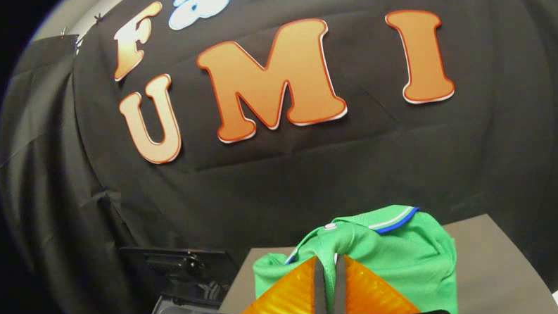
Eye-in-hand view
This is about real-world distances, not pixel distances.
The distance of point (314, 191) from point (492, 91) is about 68.9 cm.
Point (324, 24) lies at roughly 50.8 cm from the camera.
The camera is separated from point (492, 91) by 43.0 cm.
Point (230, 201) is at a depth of 76.0 cm.
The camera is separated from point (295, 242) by 75.1 cm.
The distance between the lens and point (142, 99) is 71.9 cm.
